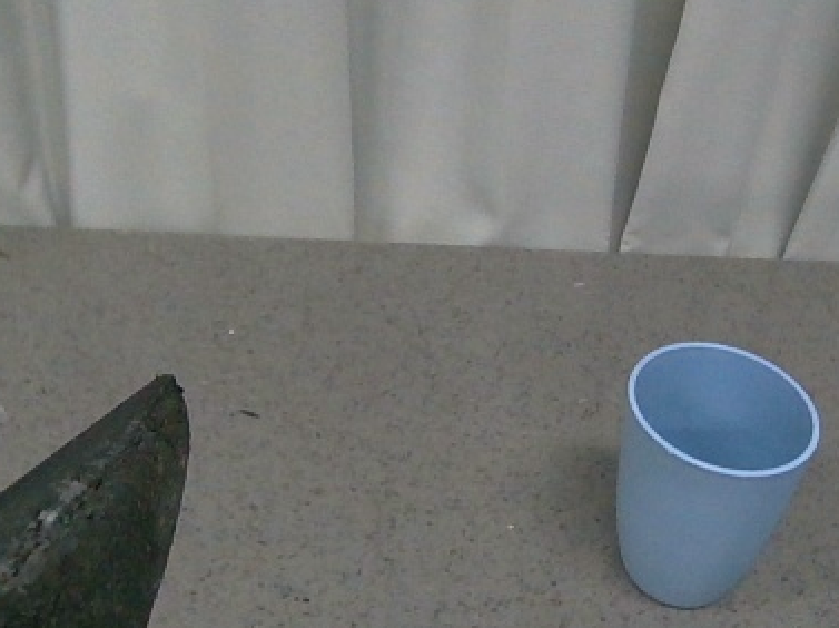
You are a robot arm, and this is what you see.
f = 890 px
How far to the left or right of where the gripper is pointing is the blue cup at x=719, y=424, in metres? 0.108m right or so.
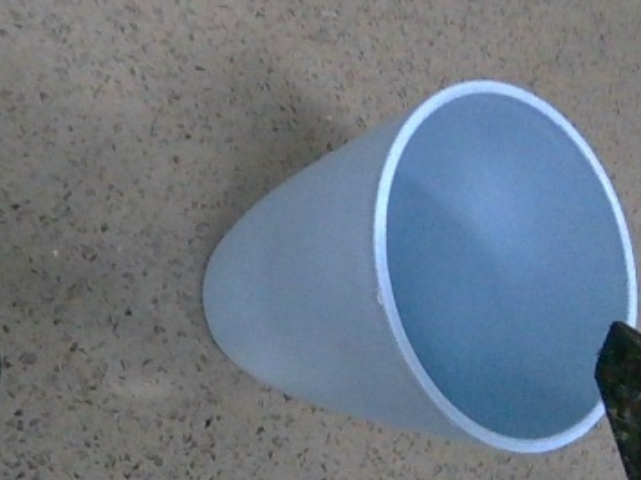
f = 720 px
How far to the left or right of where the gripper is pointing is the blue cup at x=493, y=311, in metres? 0.061m right or so.
